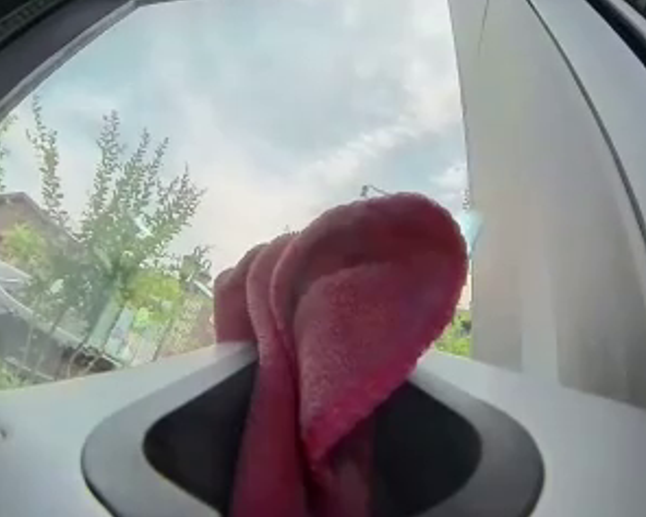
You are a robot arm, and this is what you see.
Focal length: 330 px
> Give a pixel on the cloth, and its distance along the optical axis in metres.
x=337, y=330, 0.08 metres
